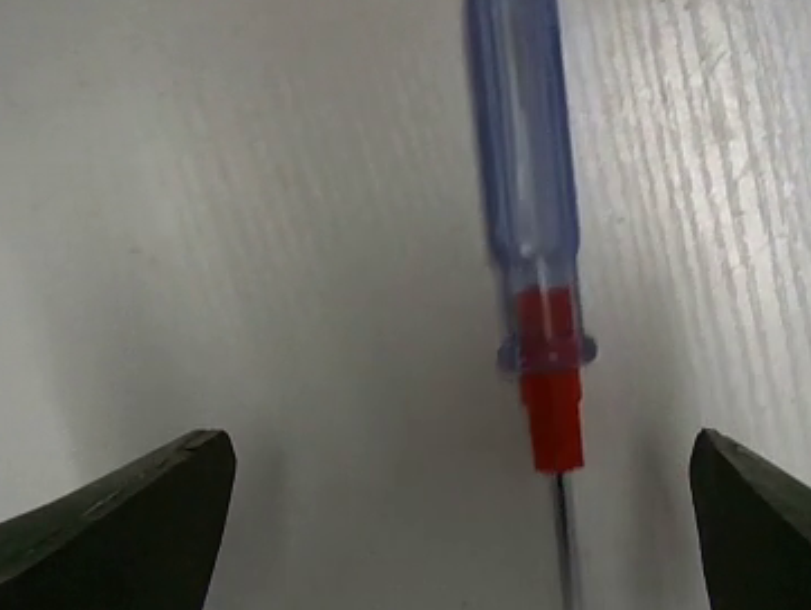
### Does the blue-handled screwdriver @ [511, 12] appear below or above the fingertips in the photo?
In the photo, the blue-handled screwdriver @ [511, 12] is above the fingertips.

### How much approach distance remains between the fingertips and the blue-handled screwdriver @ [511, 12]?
3.0in from the fingertips.

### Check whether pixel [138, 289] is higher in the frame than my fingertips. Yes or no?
Yes.

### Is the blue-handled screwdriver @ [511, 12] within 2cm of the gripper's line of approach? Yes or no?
no

